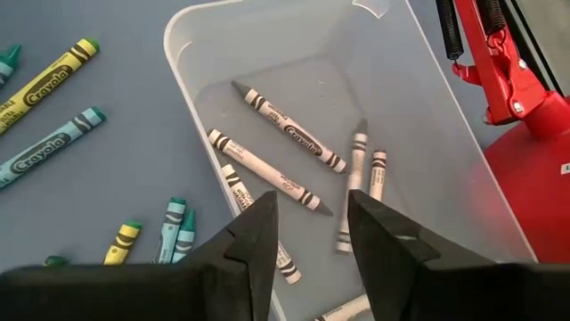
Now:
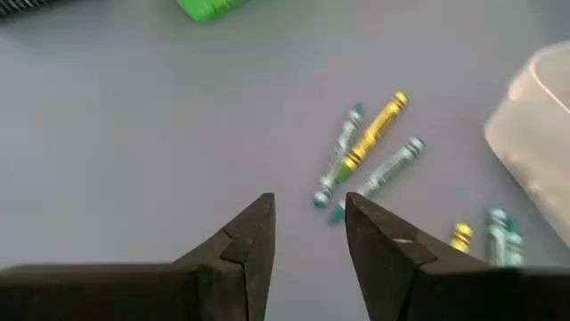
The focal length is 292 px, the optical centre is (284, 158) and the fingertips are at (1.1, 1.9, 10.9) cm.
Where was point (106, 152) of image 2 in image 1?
out of view
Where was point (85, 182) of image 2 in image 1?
out of view
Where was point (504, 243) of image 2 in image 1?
[171, 243]
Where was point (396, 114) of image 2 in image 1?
[73, 69]
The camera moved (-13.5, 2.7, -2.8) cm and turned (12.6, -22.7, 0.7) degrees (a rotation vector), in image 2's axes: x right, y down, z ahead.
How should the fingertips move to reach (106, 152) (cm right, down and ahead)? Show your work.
Match in image 1: out of view, so can't triangulate
Depth ≈ 24.3 cm
Right of the camera ≈ -15.0 cm
Down from the camera ≈ -0.6 cm
From the fingertips = (right, down, depth) - fingertips = (-15.0, -0.6, 24.3) - (1.1, 1.9, 10.9) = (-16.1, -2.5, 13.4) cm
Would closing now pinch that exact spot? no
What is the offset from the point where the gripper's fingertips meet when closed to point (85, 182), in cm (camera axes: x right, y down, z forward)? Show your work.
Match in image 1: out of view, so can't triangulate
Depth ≈ 23.3 cm
Right of the camera ≈ -16.1 cm
Down from the camera ≈ 1.9 cm
From the fingertips = (right, down, depth) - fingertips = (-16.1, 1.9, 23.3) - (1.1, 1.9, 10.9) = (-17.2, 0.0, 12.4) cm
Would closing now pinch that exact spot? no
